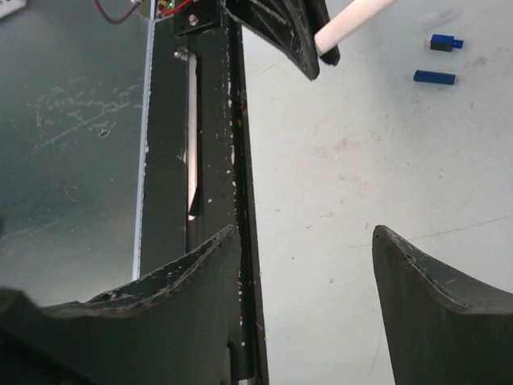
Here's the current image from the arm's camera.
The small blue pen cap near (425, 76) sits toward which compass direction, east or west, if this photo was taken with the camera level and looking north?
east
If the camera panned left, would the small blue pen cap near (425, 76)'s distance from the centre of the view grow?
yes
